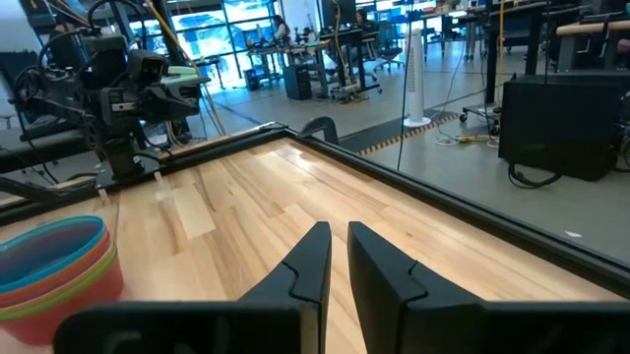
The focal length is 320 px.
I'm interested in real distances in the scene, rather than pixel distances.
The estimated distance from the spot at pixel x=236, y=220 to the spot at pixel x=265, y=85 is 5.56 m.
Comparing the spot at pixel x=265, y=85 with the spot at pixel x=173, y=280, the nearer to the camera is the spot at pixel x=173, y=280.
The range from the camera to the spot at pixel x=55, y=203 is 0.62 m.
